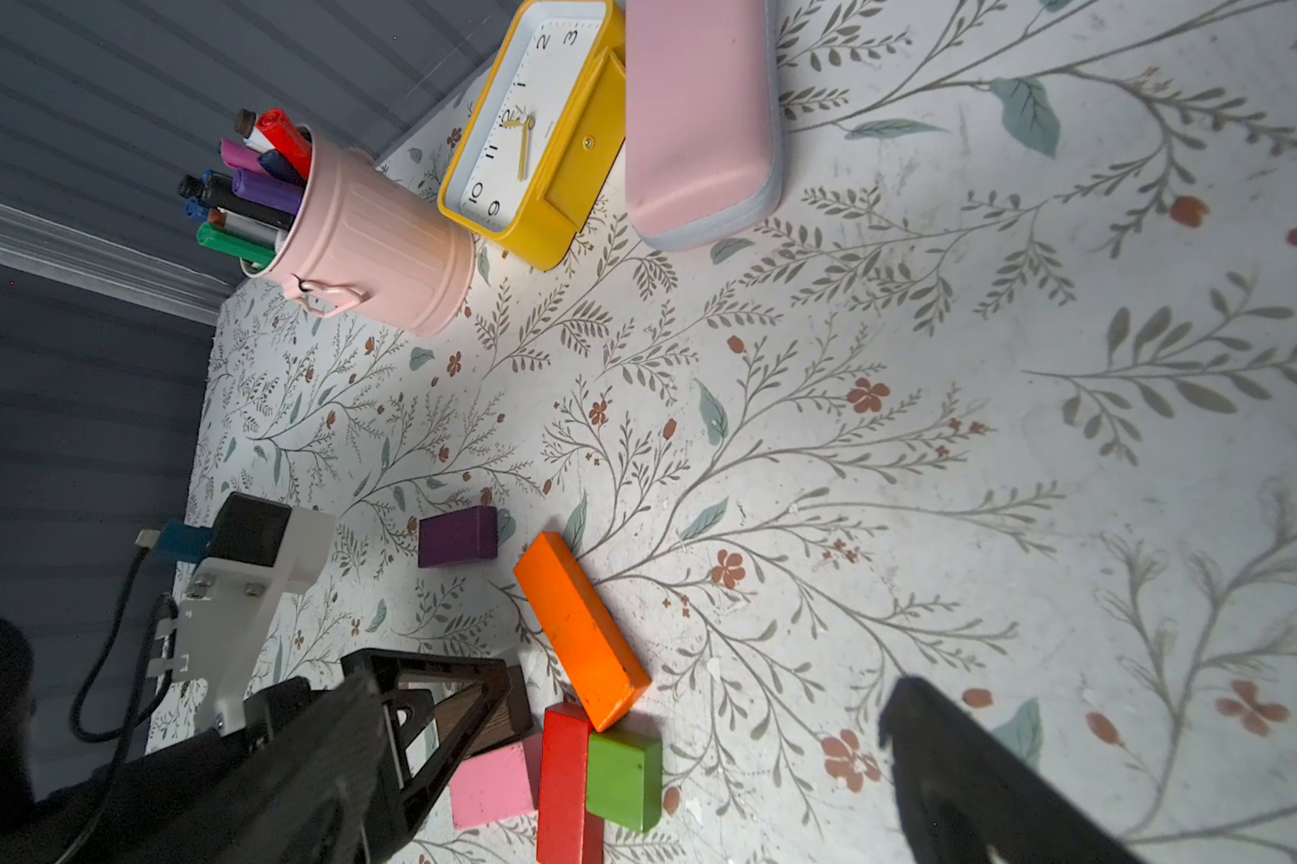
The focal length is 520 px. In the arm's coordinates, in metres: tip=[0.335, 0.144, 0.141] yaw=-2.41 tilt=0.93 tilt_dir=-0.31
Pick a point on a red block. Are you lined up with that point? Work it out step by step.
Red block: pixel (568, 846)
Where the gripper would land if lowered straight down: (836, 642)
Gap right in the image ≈ -0.122 m
Gap up in the image ≈ -0.085 m
Image right, in the arm's axes = (cos(yaw), sin(yaw)) = (cos(-2.41), sin(-2.41)) = (-0.744, -0.668)
Image up, in the arm's axes = (-sin(yaw), cos(yaw)) = (0.668, -0.744)
Move = gap right · image right + gap up · image up = -0.122 · (-0.744, -0.668) + (-0.085) · (0.668, -0.744) = (0.034, 0.145) m
Target = tip + move = (0.335, 0.144) + (0.034, 0.145) = (0.369, 0.289) m
Length of the move = √(0.034² + 0.145²) = 0.149 m
Lined up (within 0.02 m)? 0.149 ≥ 0.02, so no
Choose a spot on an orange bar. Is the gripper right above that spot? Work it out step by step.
Orange bar: pixel (609, 679)
Where the gripper would land if lowered straight down: (836, 642)
Gap right in the image ≈ -0.098 m
Gap up in the image ≈ -0.019 m
Image right, in the arm's axes = (cos(yaw), sin(yaw)) = (cos(-2.41), sin(-2.41)) = (-0.744, -0.668)
Image up, in the arm's axes = (-sin(yaw), cos(yaw)) = (0.668, -0.744)
Move = gap right · image right + gap up · image up = -0.098 · (-0.744, -0.668) + (-0.019) · (0.668, -0.744) = (0.060, 0.080) m
Target = tip + move = (0.335, 0.144) + (0.060, 0.080) = (0.395, 0.224) m
Length of the move = √(0.060² + 0.080²) = 0.100 m
Lined up (within 0.02 m)? 0.100 ≥ 0.02, so no
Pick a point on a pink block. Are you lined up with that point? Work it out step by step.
Pink block: pixel (496, 781)
Where the gripper would land if lowered straight down: (836, 642)
Gap right in the image ≈ -0.169 m
Gap up in the image ≈ -0.070 m
Image right, in the arm's axes = (cos(yaw), sin(yaw)) = (cos(-2.41), sin(-2.41)) = (-0.744, -0.668)
Image up, in the arm's axes = (-sin(yaw), cos(yaw)) = (0.668, -0.744)
Move = gap right · image right + gap up · image up = -0.169 · (-0.744, -0.668) + (-0.070) · (0.668, -0.744) = (0.079, 0.165) m
Target = tip + move = (0.335, 0.144) + (0.079, 0.165) = (0.414, 0.309) m
Length of the move = √(0.079² + 0.165²) = 0.183 m
Lined up (within 0.02 m)? 0.183 ≥ 0.02, so no
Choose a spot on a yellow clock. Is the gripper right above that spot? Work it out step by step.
Yellow clock: pixel (547, 127)
Where the gripper would land if lowered straight down: (836, 642)
Gap right in the image ≈ -0.132 m
Gap up in the image ≈ 0.265 m
Image right, in the arm's axes = (cos(yaw), sin(yaw)) = (cos(-2.41), sin(-2.41)) = (-0.744, -0.668)
Image up, in the arm's axes = (-sin(yaw), cos(yaw)) = (0.668, -0.744)
Move = gap right · image right + gap up · image up = -0.132 · (-0.744, -0.668) + 0.265 · (0.668, -0.744) = (0.275, -0.109) m
Target = tip + move = (0.335, 0.144) + (0.275, -0.109) = (0.610, 0.035) m
Length of the move = √(0.275² + (-0.109)²) = 0.296 m
Lined up (within 0.02 m)? 0.296 ≥ 0.02, so no
